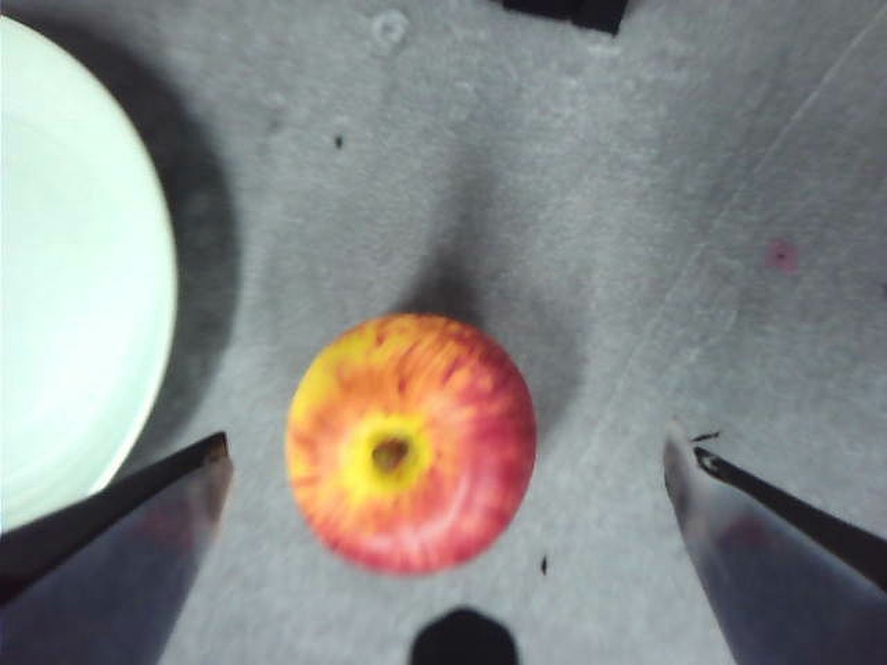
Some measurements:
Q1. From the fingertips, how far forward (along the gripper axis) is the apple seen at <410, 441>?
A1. 0.02 meters

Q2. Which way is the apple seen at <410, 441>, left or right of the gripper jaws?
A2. Left

